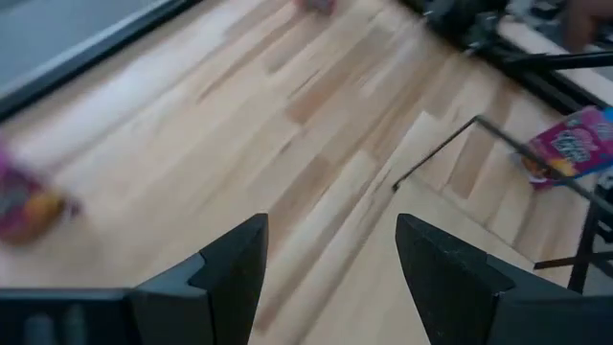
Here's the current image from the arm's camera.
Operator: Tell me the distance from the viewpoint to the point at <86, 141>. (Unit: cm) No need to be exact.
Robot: Roughly 39 centimetres
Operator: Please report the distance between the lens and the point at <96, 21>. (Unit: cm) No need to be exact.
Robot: Roughly 46 centimetres
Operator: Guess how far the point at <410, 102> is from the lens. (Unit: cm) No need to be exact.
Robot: Roughly 53 centimetres
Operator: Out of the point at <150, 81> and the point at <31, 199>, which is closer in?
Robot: The point at <31, 199>
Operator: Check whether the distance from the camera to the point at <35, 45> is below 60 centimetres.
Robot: Yes
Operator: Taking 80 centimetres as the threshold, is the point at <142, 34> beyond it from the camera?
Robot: No
